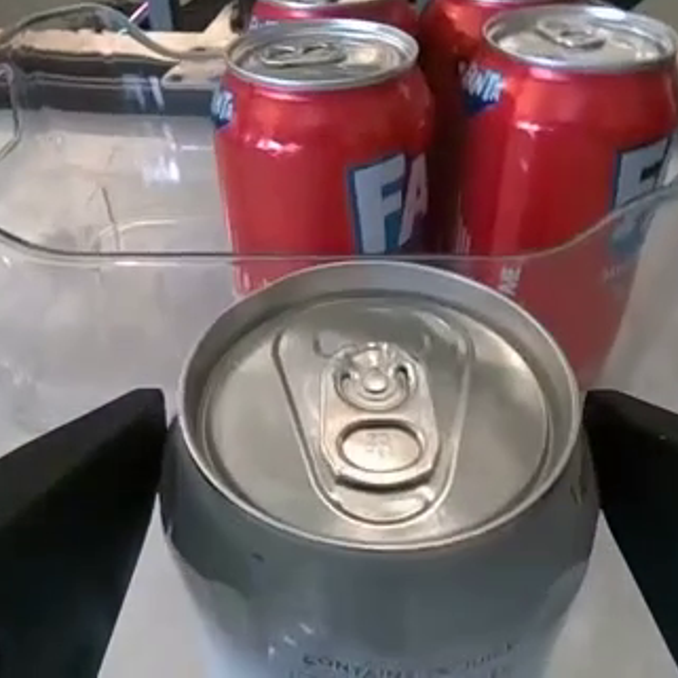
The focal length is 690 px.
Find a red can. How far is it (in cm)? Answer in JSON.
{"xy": [324, 110], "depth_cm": 17.7}
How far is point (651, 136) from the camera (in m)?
0.186
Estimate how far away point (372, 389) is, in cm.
9.6
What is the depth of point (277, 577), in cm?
8.2
